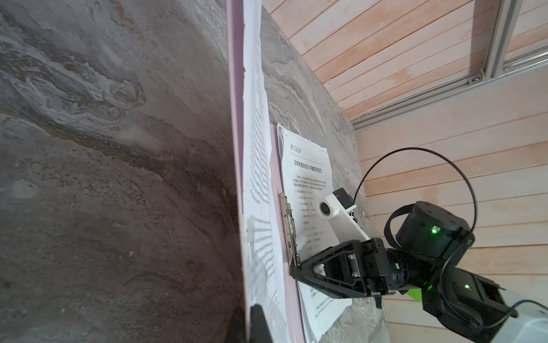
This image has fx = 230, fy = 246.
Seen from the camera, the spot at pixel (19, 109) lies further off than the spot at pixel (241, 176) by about 1.3 inches.
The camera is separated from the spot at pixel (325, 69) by 26.8 inches.
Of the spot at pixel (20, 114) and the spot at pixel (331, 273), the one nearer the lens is the spot at pixel (20, 114).
